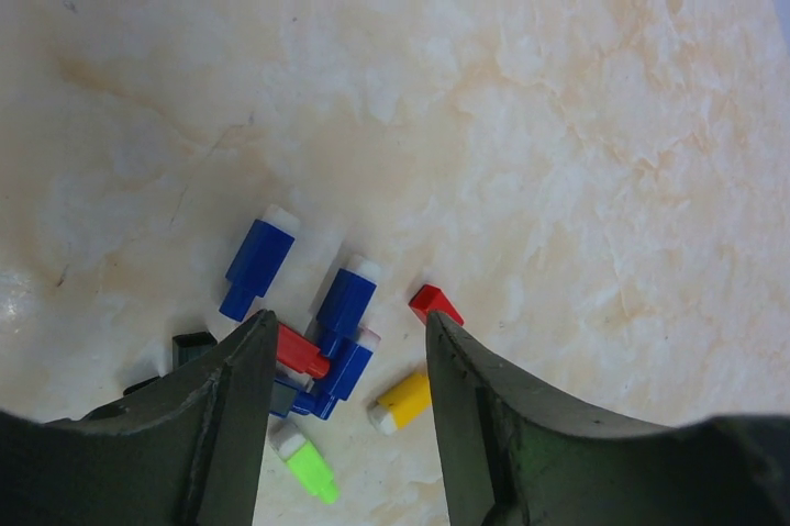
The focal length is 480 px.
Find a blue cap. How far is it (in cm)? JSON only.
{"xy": [256, 261], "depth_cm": 16.0}
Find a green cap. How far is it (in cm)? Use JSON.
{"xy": [306, 462], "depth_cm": 18.6}
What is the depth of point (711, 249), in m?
0.360
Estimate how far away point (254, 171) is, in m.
0.165
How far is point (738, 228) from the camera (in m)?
0.379
